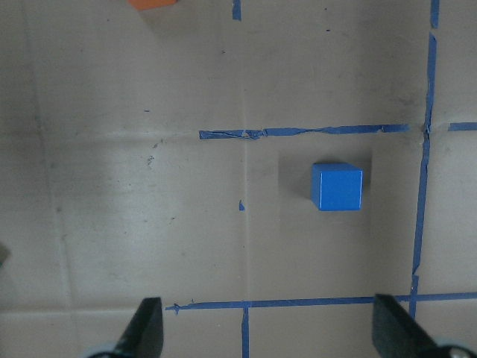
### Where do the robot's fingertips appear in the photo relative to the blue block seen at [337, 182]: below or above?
below

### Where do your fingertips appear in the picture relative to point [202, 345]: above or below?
above

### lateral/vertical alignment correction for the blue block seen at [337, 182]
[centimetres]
10.0cm right, 2.7cm up

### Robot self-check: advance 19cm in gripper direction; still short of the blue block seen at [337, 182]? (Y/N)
Y

